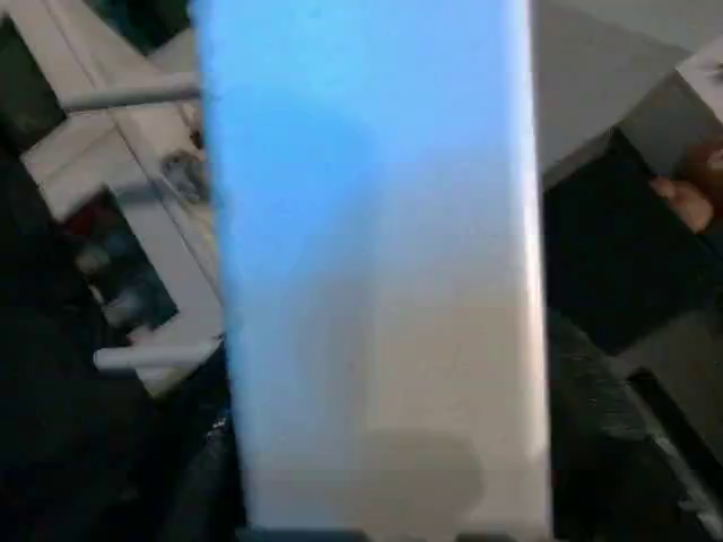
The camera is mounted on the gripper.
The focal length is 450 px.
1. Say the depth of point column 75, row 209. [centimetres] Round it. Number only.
70
